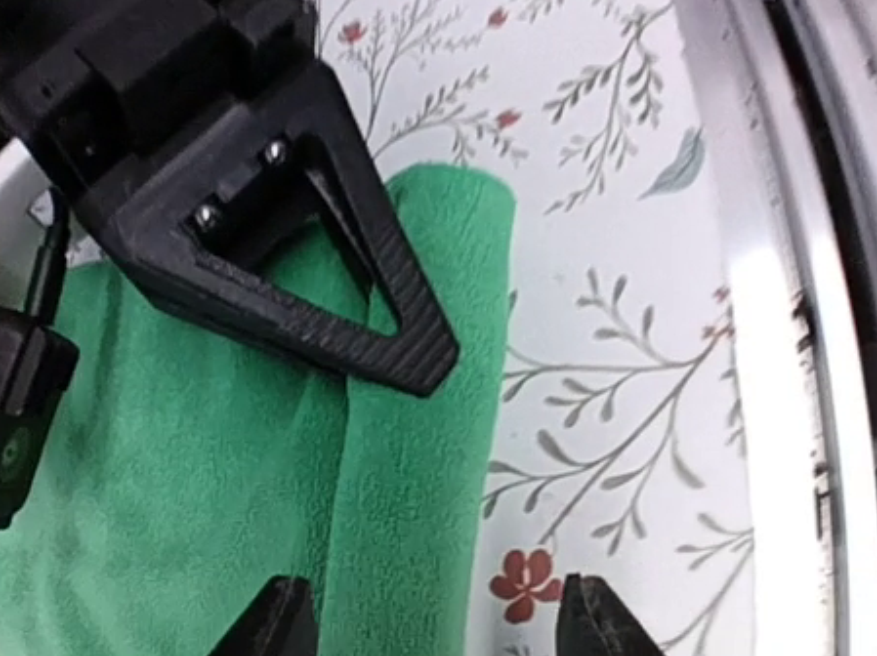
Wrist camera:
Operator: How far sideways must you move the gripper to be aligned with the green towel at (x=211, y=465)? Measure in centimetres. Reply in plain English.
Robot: 6.3 centimeters left, roughly.
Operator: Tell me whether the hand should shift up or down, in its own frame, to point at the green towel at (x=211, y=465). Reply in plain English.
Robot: Move down.
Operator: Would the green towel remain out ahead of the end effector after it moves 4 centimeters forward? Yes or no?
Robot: Yes.
